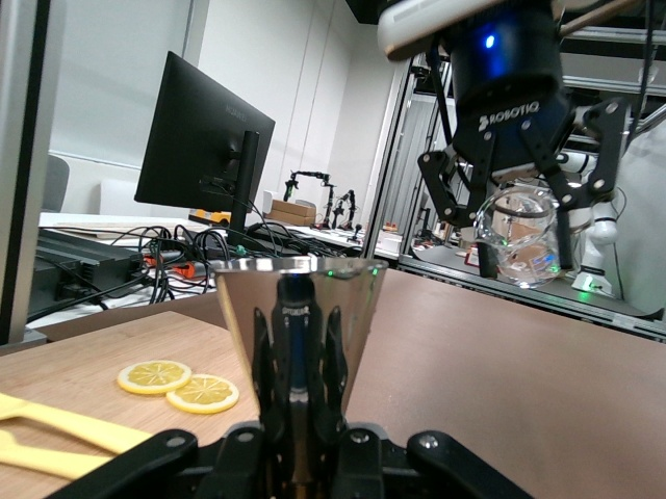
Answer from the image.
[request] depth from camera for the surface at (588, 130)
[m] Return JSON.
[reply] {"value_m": 0.258}
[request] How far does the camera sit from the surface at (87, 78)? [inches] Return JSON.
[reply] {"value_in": 89.7}
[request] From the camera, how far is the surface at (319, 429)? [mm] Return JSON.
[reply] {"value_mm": 104}
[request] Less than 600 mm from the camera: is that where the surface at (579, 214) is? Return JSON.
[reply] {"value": true}
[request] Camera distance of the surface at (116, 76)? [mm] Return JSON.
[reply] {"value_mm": 2443}
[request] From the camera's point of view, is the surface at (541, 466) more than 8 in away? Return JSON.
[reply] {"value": true}
